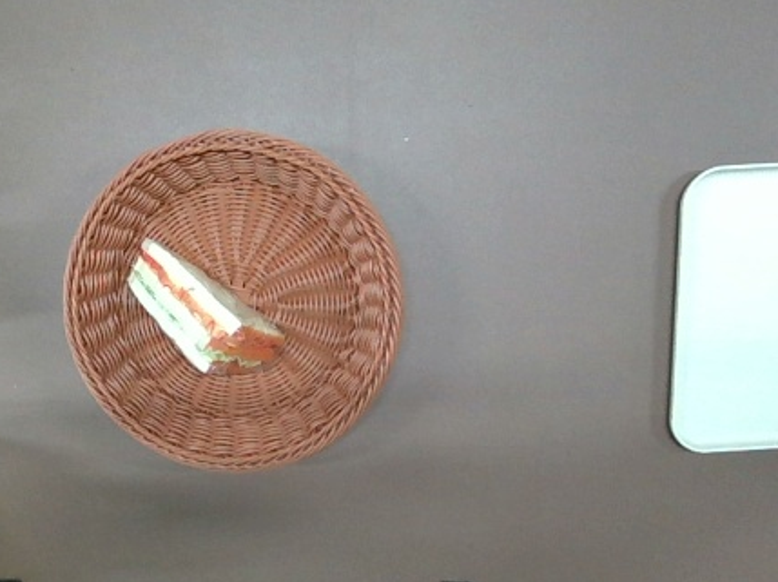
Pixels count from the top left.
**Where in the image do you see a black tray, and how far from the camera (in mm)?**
not in view

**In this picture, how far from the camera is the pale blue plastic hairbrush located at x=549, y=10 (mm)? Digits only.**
pale blue plastic hairbrush not found

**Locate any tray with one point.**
x=775, y=305

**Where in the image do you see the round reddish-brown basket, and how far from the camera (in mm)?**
x=340, y=387, 644 mm

